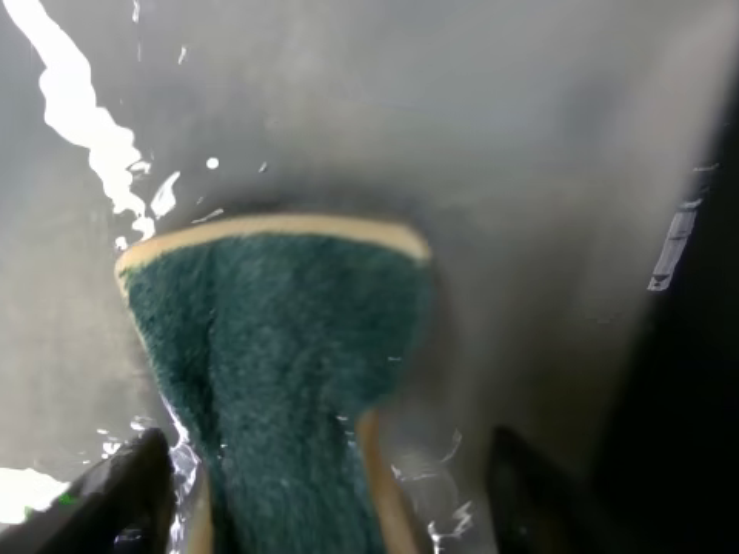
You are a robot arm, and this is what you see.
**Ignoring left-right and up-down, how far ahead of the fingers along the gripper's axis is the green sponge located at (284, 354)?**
0.5cm

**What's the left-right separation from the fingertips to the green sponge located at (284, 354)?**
left: 0.8cm

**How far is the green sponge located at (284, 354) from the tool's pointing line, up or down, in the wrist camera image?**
up: 1.9cm

